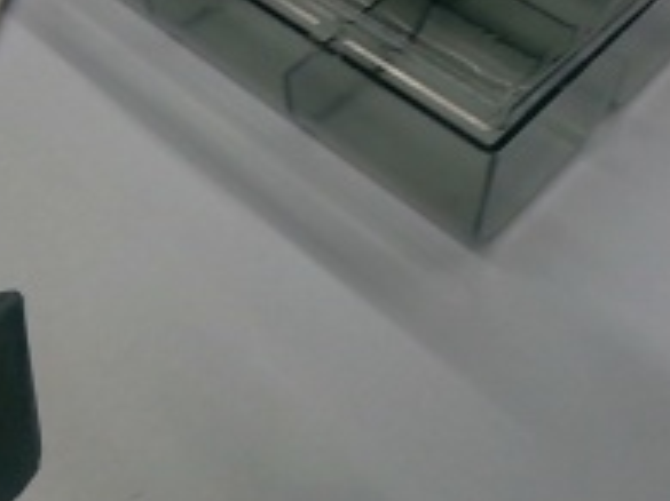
> What depth would a depth sensor at the camera report for point (197, 135)?
0.215 meters
> What distance is point (527, 423) from the camera at?
0.167 meters
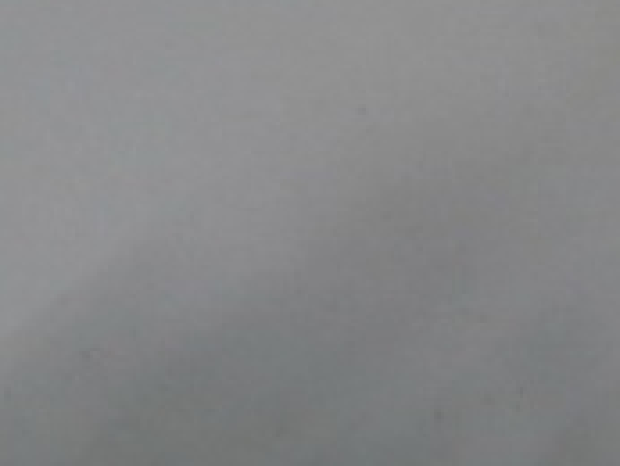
> What depth would a depth sensor at the camera report for point (521, 94)?
0.176 meters
> What distance is point (439, 324) from the camera at?
0.151 meters
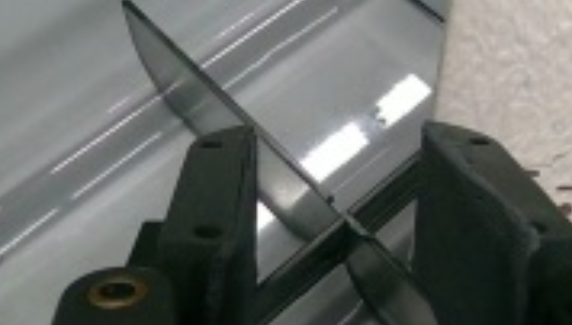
> What depth would a depth sensor at the camera report for point (30, 268)?
0.131 meters
> What distance is point (20, 33) from the camera at?
0.159 meters
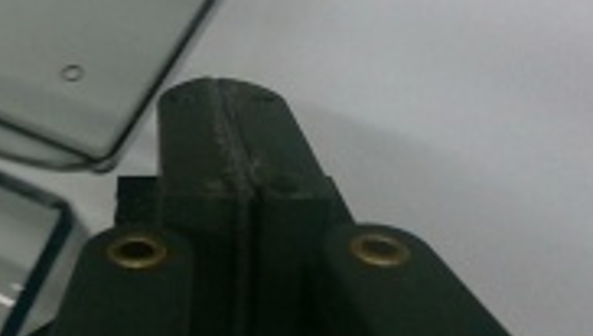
> What depth would a depth sensor at the camera report for point (588, 200)?
0.138 meters
> What distance is point (161, 53) from the camera at?
0.142 meters
